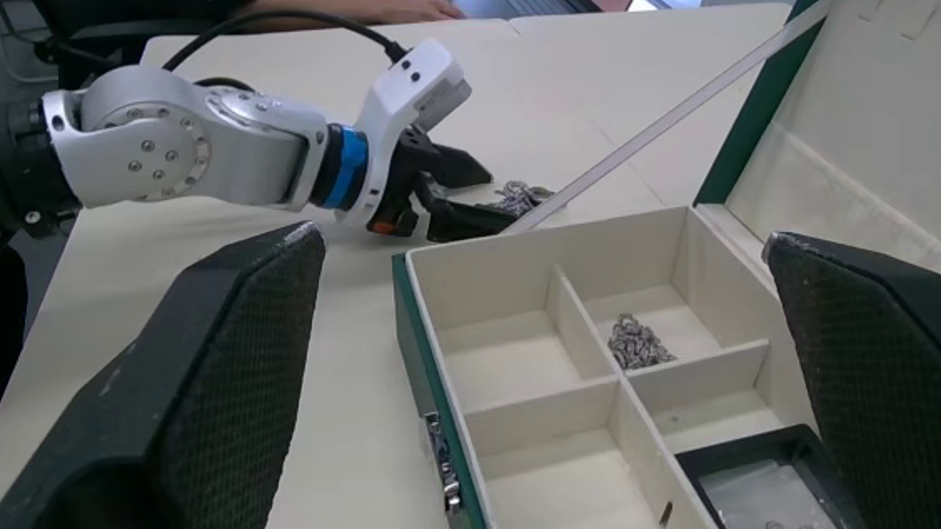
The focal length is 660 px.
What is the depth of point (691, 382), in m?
0.298
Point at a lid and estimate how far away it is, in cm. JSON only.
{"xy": [883, 134], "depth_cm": 28.0}
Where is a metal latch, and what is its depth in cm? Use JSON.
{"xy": [434, 438], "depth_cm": 23.2}
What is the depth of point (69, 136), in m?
0.284
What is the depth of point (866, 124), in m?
0.288
